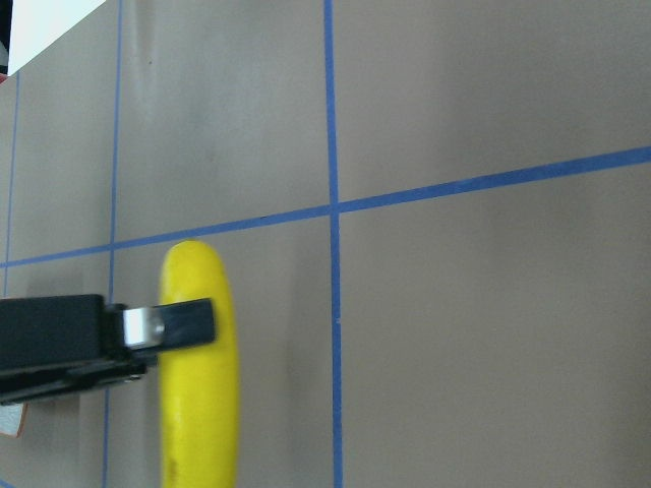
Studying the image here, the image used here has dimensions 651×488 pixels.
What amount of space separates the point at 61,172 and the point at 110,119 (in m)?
0.170

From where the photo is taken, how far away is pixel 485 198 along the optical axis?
35.5 centimetres

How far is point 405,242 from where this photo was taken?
15.48 inches

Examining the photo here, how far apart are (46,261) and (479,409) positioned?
76.8cm

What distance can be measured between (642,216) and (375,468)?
278 mm

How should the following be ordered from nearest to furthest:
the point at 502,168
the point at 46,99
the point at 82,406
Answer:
the point at 502,168
the point at 82,406
the point at 46,99

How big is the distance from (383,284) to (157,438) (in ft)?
1.236

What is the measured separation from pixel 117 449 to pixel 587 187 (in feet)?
2.109

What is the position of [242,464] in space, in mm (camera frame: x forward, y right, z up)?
(490, -87, -232)

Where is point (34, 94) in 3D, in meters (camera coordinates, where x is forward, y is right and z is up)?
(0.906, -0.565, 0.288)

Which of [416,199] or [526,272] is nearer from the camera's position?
[526,272]

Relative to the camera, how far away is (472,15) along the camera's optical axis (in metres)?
0.371

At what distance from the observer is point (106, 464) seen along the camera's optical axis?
25.47 inches

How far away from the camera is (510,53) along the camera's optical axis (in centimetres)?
35.1

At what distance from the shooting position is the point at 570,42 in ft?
1.071

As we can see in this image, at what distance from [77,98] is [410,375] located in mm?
724

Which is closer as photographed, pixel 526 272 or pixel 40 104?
pixel 526 272

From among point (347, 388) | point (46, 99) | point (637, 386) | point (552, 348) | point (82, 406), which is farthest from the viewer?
point (46, 99)

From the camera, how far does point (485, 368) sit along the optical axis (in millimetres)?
345

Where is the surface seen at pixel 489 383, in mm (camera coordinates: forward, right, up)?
(343, 120, -104)

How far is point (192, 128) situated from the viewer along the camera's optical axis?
23.03 inches

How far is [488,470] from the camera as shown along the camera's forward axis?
33.8 cm

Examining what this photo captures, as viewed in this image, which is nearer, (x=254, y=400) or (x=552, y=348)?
(x=552, y=348)
